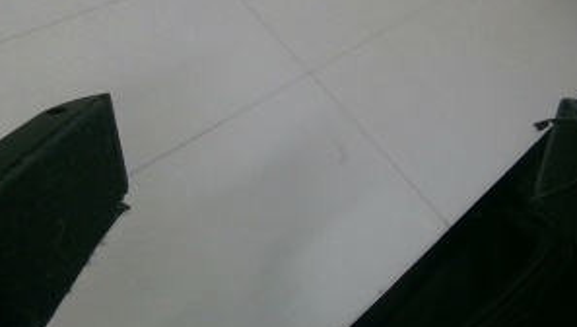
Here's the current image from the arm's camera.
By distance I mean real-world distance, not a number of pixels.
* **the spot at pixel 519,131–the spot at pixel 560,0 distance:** 14.4 cm.
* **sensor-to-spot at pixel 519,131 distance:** 24.2 cm.
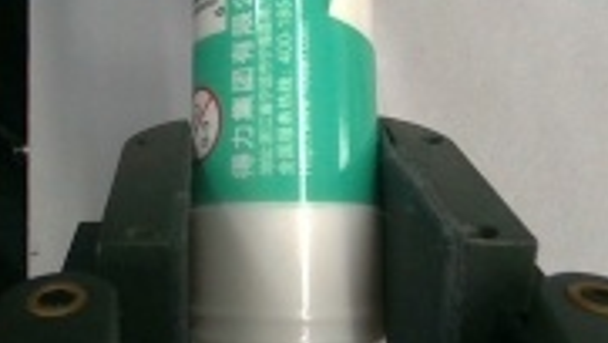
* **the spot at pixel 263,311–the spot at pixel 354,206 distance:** 1.6 cm.
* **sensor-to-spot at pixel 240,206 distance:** 8.6 cm.
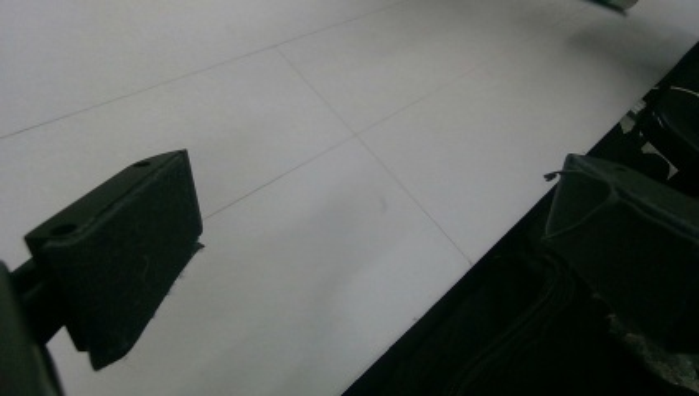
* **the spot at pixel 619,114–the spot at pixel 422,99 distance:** 19.5 cm.
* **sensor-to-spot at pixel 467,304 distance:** 19.8 cm.
